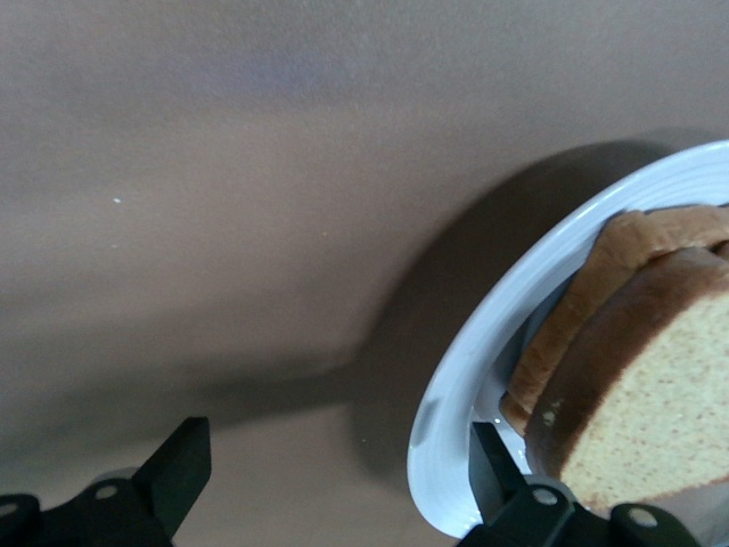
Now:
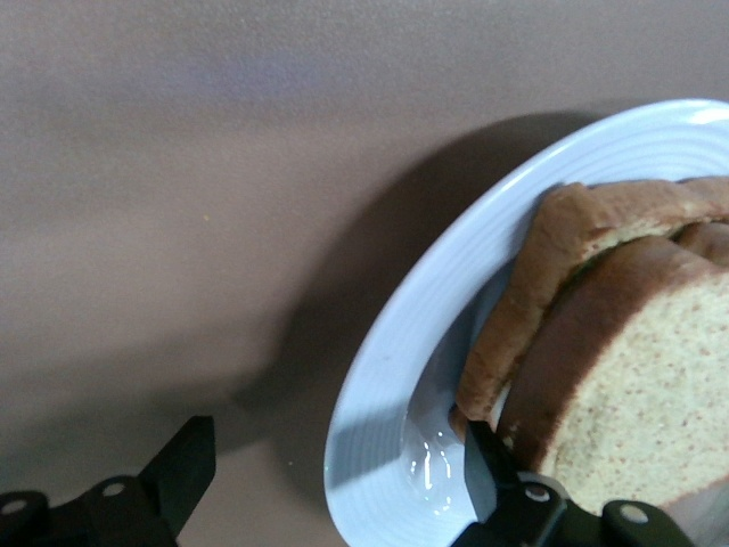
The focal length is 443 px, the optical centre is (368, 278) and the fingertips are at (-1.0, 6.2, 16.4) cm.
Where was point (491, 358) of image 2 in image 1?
[547, 354]
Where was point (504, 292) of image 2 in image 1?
[563, 298]
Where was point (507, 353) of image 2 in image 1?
[563, 349]
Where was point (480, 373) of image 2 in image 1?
[535, 366]
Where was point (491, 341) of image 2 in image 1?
[548, 339]
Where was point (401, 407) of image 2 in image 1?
[469, 395]
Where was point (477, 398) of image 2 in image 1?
[532, 387]
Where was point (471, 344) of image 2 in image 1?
[525, 344]
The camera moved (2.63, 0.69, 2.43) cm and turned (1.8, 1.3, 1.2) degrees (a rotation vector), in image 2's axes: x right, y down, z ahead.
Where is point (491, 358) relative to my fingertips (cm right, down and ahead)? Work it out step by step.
Match in image 1: (547, 354)
Lens distortion: small
Without the rotation = (547, 354) rotated by (-1.8, -1.3, -1.2) degrees = (538, 364)
Parallax in x = 538 − 491 = 47 px
Pixels from centre = 538 − 368 = 170 px
Depth = (focal length × move right − pixels from centre × move ahead) / parallax = (443 × 2.63 − 170 × 2.43) / 47 = (1165.09 − 413.1) / 47 = 751.99 / 47 = 16.0 cm
Right of the camera = (x − centre x) × depth / focal length = (491 − 368) × 16.0 / 443 = 4.4 cm
Down from the camera = (y − centre y) × depth / focal length = (358 − 278) × 16.0 / 443 = 2.9 cm
Offset = (right, down, depth) − fingertips = (4.4, 2.9, 16.0) − (-1.0, 6.2, 16.4) = (5.4, -3.3, -0.4) cm
Is that point where the fingertips would close? no
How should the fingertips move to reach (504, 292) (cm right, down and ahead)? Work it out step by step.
Match in image 1: (563, 298)
Lens distortion: small
Without the rotation = (563, 298) rotated by (-1.8, -1.3, -1.2) degrees = (552, 308)
Parallax in x = 552 − 504 = 48 px
Pixels from centre = 552 − 368 = 184 px
Depth = (focal length × move right − pixels from centre × move ahead) / parallax = (443 × 2.63 − 184 × 2.43) / 48 = (1165.09 − 447.12) / 48 = 717.97 / 48 = 15.0 cm
Right of the camera = (x − centre x) × depth / focal length = (504 − 368) × 15.0 / 443 = 4.6 cm
Down from the camera = (y − centre y) × depth / focal length = (292 − 278) × 15.0 / 443 = 0.5 cm
Offset = (right, down, depth) − fingertips = (4.6, 0.5, 15.0) − (-1.0, 6.2, 16.4) = (5.6, -5.7, -1.4) cm
Is that point where the fingertips would close? no
